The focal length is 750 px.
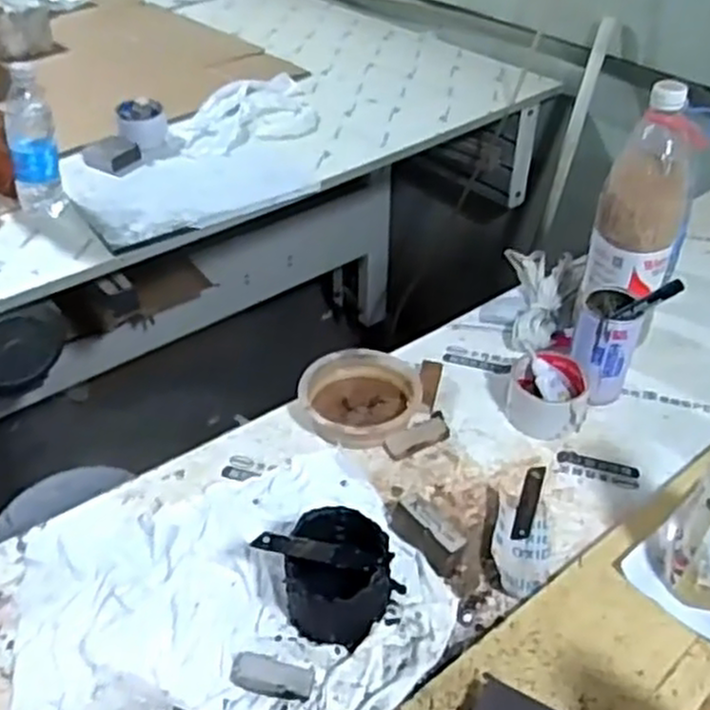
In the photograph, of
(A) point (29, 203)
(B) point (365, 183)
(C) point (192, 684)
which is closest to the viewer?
(C) point (192, 684)

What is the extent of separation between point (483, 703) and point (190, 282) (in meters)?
1.234

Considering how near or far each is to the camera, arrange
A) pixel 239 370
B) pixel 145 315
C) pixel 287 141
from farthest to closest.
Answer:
pixel 239 370
pixel 145 315
pixel 287 141

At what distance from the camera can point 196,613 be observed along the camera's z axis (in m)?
0.632

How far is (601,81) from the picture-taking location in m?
1.346

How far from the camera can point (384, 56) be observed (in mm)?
1602

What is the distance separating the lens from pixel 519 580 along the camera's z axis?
0.665 meters

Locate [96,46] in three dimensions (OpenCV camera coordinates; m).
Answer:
(-0.566, -0.676, 1.637)

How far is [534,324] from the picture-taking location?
87.6 cm

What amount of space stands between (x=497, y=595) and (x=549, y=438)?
0.200 m

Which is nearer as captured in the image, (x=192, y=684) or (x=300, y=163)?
(x=192, y=684)

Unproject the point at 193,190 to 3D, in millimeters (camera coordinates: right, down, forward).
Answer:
(-245, -249, 1133)

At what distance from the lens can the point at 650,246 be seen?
2.593ft

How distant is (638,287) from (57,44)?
1.388 m

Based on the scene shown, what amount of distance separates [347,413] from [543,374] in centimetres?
21.5

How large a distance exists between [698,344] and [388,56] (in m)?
1.002

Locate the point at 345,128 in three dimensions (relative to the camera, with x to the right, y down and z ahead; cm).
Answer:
(-1.6, -40.2, 132.8)

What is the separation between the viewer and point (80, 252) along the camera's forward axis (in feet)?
3.392

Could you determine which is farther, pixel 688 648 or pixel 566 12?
pixel 566 12

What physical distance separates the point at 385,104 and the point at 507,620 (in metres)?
1.053

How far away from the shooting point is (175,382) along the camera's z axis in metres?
1.959

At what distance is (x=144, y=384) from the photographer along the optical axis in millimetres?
1939

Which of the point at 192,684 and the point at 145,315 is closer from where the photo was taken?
the point at 192,684
